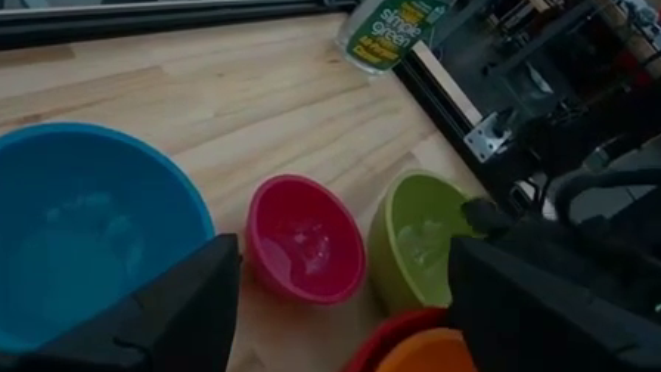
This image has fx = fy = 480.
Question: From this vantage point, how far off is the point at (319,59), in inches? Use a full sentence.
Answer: From where the picture was taken, the point at (319,59) is about 25.7 in away.

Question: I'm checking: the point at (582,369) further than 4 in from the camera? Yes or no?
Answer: no

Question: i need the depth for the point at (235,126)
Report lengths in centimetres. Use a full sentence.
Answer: The point at (235,126) appears at a camera distance of 48.3 cm.

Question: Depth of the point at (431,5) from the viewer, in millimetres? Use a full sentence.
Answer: The point at (431,5) appears at a camera distance of 644 mm.

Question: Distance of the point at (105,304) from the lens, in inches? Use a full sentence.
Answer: Looking through the camera, the point at (105,304) is about 12.2 in away.

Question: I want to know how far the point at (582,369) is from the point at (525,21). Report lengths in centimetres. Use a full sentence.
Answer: The direct distance between the point at (582,369) and the point at (525,21) works out to 366.3 cm.

